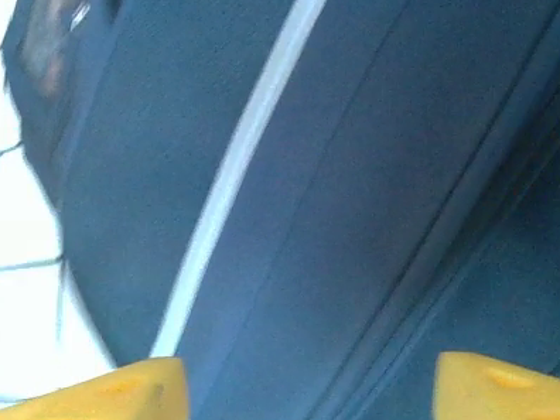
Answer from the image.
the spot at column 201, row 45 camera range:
17.2 cm.
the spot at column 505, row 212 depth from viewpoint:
13.1 cm.
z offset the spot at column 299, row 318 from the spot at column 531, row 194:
2.4 cm.
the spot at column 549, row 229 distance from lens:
12.8 cm.
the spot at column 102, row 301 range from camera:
21.8 cm.
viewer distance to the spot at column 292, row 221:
14.8 cm.
